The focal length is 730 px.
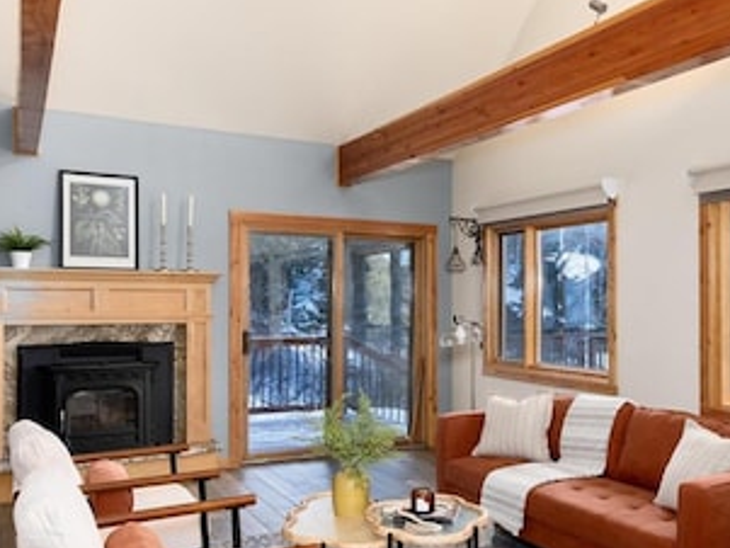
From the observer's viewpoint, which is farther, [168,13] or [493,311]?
[493,311]

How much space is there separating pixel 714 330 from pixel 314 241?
11.4 ft

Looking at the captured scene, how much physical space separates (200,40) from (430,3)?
1657mm

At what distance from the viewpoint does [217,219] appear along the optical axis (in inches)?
240

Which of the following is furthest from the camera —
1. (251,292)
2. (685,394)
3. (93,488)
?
(251,292)

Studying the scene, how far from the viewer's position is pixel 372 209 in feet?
21.7

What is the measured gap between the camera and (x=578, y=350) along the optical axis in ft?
18.0

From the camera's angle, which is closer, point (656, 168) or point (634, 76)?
point (634, 76)

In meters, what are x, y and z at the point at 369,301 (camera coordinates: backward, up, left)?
(-6.66, -0.26, -0.07)

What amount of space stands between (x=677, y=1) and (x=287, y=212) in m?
3.89

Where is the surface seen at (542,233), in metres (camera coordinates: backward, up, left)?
(-5.99, 0.33, -1.49)

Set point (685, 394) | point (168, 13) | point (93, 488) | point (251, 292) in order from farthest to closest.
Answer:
point (251, 292) > point (168, 13) > point (685, 394) > point (93, 488)

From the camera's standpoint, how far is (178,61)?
5.46 metres

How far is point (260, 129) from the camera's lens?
244 inches

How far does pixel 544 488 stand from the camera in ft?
11.6

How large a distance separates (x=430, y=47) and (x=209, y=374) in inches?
122

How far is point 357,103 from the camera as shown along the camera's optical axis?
6021 mm

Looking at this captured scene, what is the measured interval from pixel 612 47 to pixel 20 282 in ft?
13.8

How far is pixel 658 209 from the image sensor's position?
178 inches

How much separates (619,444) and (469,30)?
11.2 ft

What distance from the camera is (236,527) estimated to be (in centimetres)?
290

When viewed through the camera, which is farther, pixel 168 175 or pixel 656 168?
pixel 168 175

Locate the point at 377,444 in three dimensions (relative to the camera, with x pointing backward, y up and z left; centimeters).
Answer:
(-312, -74, -6)
